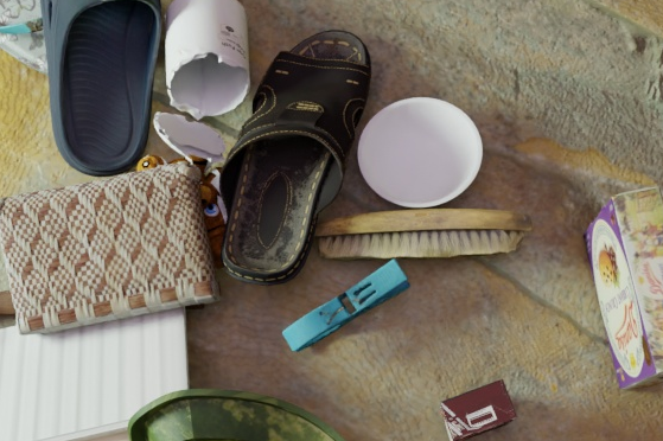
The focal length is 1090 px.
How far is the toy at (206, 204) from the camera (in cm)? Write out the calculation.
Endpoints: (138, 161), (222, 264)
Physical size ~ 12.1 cm
Size in pixels = sqrt((222 - 138)**2 + (264 - 161)**2) = 133 px
Distance = focal length * physical size / size in pixels = 1090 * 12.1 / 133 = 99.2 cm
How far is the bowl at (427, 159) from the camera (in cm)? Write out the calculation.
Endpoints: (356, 152), (482, 152)
Physical size ~ 11.4 cm
Size in pixels = 482 - 356 = 126 px
Distance = focal length * physical size / size in pixels = 1090 * 11.4 / 126 = 98.6 cm
